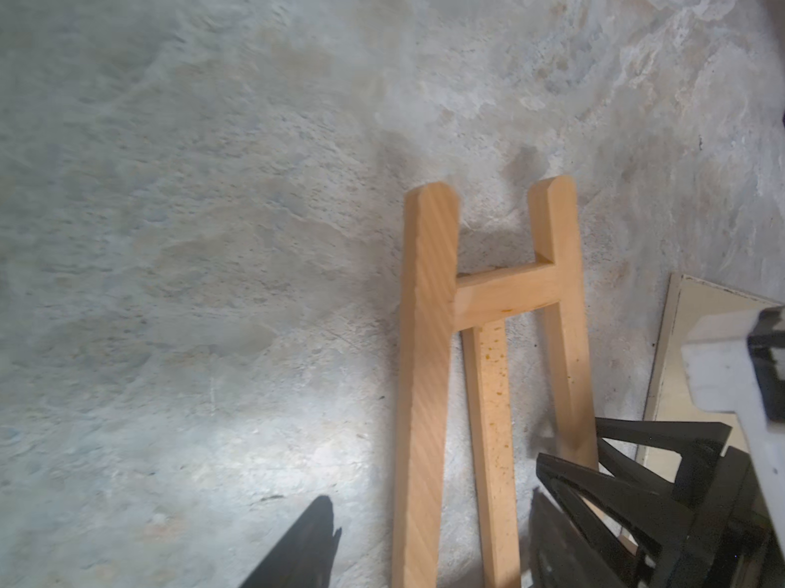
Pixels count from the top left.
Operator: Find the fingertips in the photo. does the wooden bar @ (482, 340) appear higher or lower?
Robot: Higher.
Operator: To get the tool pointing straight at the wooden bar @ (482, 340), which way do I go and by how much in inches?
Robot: Right 0.9 inches, then up 0.1 inches.
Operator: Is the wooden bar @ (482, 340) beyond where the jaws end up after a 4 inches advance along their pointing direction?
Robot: Nope.
